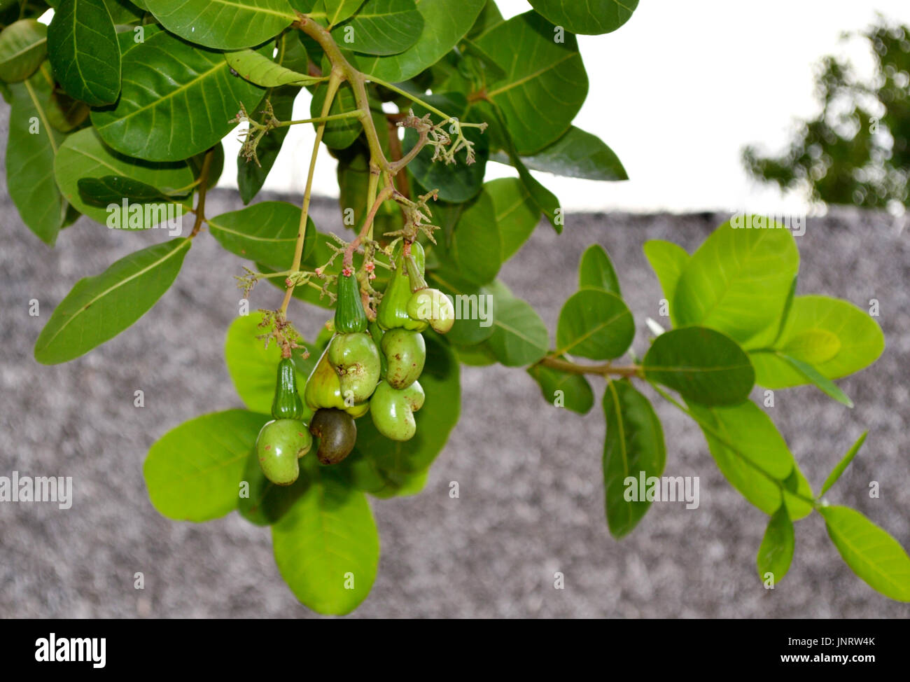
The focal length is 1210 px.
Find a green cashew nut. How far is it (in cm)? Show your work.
Position in the image: (282, 449)
Edge pixels: (275, 482), (288, 419)
Size in pixels = √((288 − 275)² + (482 − 419)²) = 64 px
Actual size ≈ 3.3 cm
Depth = focal length × actual size ÷ size in pixels = 1210 × 3.3 ÷ 64 = 62.4 cm
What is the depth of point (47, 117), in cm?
91.6
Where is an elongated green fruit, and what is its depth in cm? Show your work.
Position in the image: (348, 305)
Edge pixels: (346, 267), (351, 333)
Size in pixels = √((351 − 346)² + (333 − 267)²) = 66 px
Actual size ≈ 3.3 cm
Depth = focal length × actual size ÷ size in pixels = 1210 × 3.3 ÷ 66 = 60.5 cm
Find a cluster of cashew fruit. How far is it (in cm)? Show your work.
Position in the image: (358, 370)
Edge pixels: (273, 482), (422, 247)
Size in pixels = √((422 − 273)² + (482 − 247)²) = 278 px
Actual size ≈ 14.2 cm
Depth = focal length × actual size ÷ size in pixels = 1210 × 14.2 ÷ 278 = 61.8 cm
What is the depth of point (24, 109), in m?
0.926
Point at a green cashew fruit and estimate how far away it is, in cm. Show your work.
Position in the image: (400, 293)
Edge pixels: (394, 328), (415, 241)
Size in pixels = √((415 − 394)² + (328 − 241)²) = 89 px
Actual size ≈ 4.6 cm
Depth = focal length × actual size ÷ size in pixels = 1210 × 4.6 ÷ 89 = 62.5 cm
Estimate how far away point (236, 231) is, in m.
0.811
